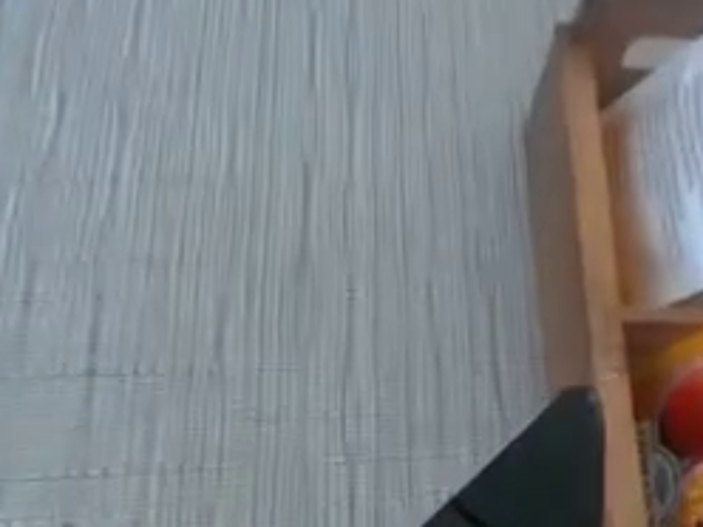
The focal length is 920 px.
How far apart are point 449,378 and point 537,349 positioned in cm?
2.4

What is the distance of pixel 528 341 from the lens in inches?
9.42

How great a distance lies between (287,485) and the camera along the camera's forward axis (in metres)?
0.223

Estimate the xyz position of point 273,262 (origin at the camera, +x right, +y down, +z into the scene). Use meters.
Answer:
(-0.019, 0.000, 0.251)

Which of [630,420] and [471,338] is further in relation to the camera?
[471,338]

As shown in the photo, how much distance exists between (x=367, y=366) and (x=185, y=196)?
6.7 cm

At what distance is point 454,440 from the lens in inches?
8.95

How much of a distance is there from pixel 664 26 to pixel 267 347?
0.125 metres

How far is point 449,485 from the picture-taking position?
0.728 ft

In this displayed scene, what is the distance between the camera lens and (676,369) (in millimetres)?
190

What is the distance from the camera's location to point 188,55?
0.283 meters

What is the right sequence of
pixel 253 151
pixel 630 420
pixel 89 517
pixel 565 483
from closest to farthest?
pixel 565 483 → pixel 630 420 → pixel 89 517 → pixel 253 151

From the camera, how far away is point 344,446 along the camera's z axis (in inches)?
8.93

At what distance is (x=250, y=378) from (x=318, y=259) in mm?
37

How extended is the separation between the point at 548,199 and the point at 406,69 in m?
0.070

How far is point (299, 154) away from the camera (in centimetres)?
26.7

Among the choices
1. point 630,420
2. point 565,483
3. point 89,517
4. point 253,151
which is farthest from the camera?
point 253,151

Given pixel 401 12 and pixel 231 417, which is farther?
pixel 401 12

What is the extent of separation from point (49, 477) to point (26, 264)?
0.055 metres

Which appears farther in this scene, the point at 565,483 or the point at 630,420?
the point at 630,420

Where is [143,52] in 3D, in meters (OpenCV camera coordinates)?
(-0.056, -0.059, 0.283)

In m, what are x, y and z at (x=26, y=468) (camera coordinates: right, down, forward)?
(-0.070, 0.046, 0.226)

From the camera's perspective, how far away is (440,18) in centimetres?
29.2
